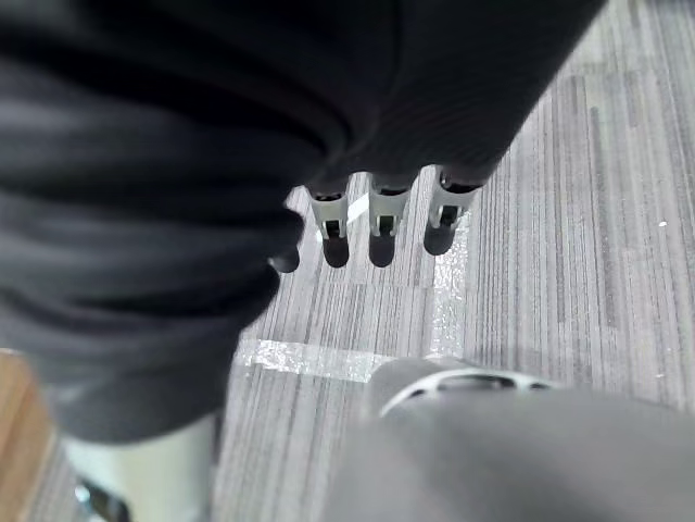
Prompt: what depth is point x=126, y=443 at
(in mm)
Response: Approximately 74 mm.

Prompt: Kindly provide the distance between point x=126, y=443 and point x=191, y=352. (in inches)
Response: approx 1.2 in

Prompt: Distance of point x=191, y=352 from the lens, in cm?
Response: 6.2 cm from the camera.

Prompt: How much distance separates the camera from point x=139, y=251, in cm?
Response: I'd estimate 5.0 cm.

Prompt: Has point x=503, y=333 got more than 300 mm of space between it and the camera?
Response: yes

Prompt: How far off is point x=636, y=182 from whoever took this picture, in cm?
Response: That's 56.1 cm.

